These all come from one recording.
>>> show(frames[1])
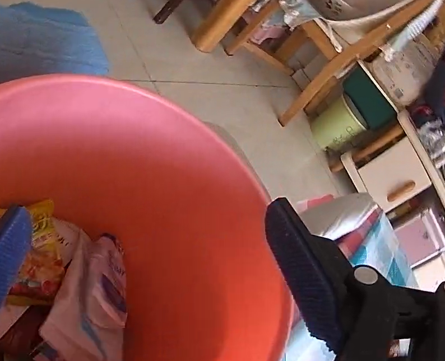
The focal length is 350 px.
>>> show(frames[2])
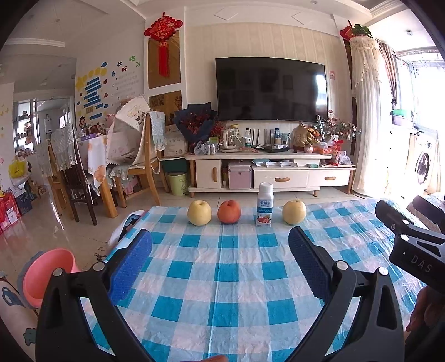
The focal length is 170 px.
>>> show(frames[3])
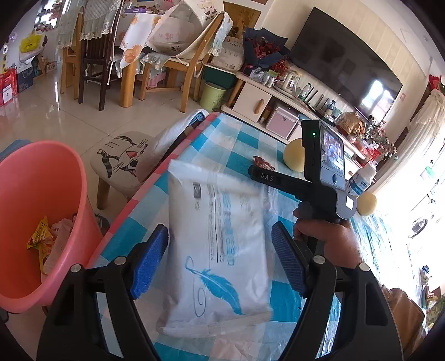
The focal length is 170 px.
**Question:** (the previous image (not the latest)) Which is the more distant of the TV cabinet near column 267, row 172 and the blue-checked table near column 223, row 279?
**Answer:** TV cabinet

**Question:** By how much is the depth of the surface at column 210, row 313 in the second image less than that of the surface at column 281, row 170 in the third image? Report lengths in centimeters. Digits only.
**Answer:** 12.2

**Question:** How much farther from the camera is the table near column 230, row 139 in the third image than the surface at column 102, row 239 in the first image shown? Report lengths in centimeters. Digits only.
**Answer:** 9.0

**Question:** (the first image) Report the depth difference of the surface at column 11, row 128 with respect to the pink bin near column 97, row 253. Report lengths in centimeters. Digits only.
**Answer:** -10.9

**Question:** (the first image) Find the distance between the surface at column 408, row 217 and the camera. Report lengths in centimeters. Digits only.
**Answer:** 140.4

